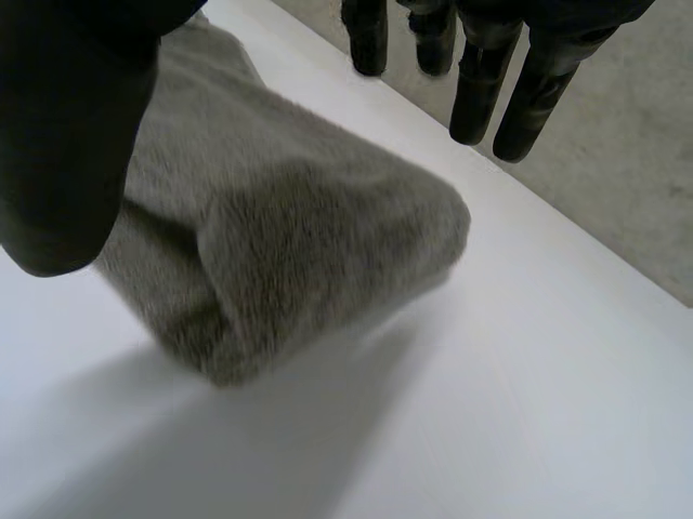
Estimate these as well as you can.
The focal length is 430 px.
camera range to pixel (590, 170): 0.59 meters.
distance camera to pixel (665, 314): 0.51 meters.
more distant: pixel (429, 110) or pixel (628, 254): Pixel (429, 110).
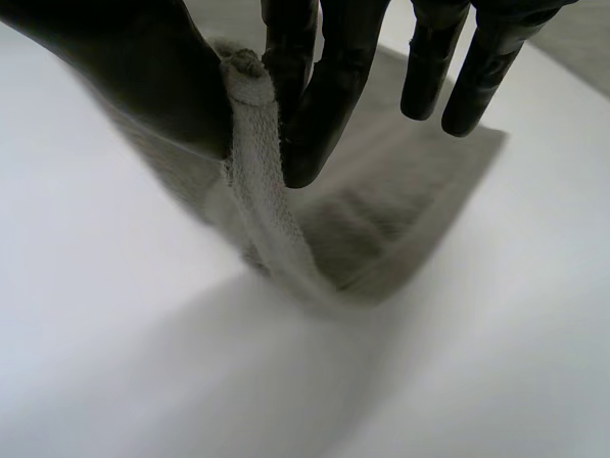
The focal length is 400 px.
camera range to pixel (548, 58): 0.56 meters.
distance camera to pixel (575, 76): 0.55 meters.
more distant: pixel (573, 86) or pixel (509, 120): Pixel (573, 86).
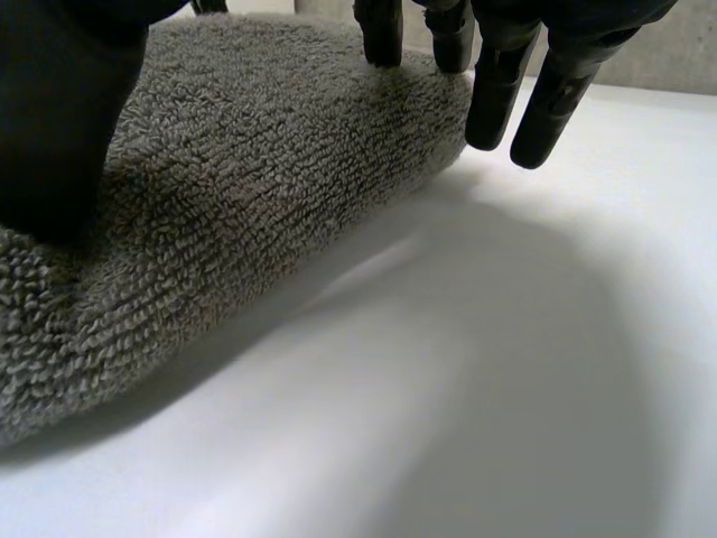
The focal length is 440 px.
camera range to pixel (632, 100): 0.47 meters.
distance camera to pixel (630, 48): 0.54 meters.
